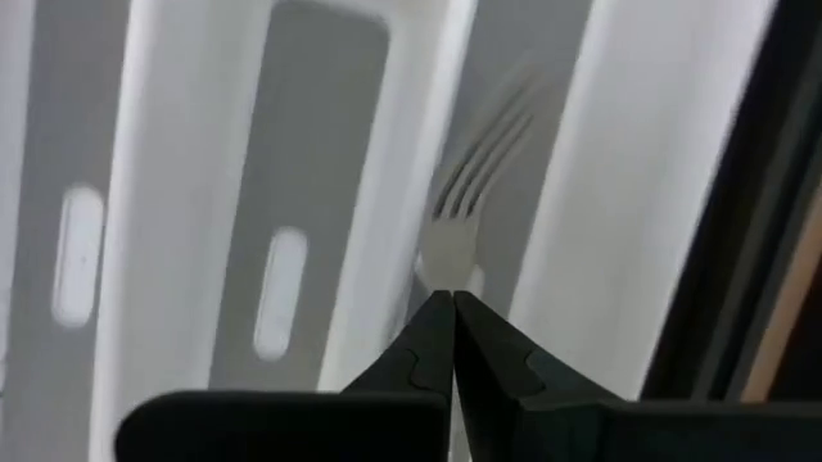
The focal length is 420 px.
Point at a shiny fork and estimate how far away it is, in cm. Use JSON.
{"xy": [497, 139], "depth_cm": 11.6}
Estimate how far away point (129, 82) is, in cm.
11.3
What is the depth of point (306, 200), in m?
0.122
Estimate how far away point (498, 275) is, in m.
0.119
